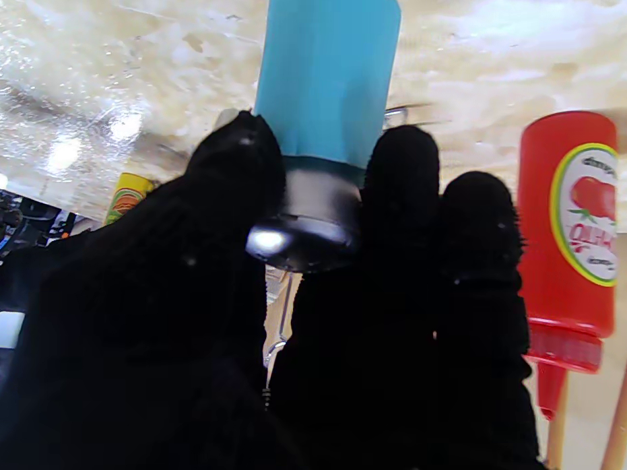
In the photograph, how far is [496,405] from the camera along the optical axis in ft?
0.32

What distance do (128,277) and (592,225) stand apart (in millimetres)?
212

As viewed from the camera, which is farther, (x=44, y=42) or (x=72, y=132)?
(x=72, y=132)

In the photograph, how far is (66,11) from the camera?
0.673 feet

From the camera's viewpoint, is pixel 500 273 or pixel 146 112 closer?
pixel 500 273

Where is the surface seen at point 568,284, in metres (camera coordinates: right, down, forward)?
(0.122, 0.024, 0.182)

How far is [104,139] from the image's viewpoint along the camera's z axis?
36.8 cm

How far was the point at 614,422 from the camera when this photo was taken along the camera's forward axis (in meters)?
0.31

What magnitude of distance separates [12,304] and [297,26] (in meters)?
0.32

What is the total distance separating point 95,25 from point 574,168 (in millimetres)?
280

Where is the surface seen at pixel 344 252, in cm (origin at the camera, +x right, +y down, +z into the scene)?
(0.9, 0.5, 10.7)

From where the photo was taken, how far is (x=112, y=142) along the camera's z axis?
37.6 centimetres

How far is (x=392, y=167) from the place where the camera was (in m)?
0.10

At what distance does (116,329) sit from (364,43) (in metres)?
0.10

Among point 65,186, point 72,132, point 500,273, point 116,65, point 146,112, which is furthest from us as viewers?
point 65,186

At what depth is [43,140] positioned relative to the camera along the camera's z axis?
0.41 m

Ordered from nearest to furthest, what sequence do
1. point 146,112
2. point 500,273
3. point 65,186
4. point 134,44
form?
point 500,273 < point 134,44 < point 146,112 < point 65,186

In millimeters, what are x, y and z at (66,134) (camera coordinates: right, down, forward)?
(-265, -108, 379)

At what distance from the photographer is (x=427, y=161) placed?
104 mm

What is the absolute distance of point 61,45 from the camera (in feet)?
0.77

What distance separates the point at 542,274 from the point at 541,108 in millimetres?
92

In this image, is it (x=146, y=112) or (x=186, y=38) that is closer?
(x=186, y=38)

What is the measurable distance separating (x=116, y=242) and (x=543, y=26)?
0.607 feet
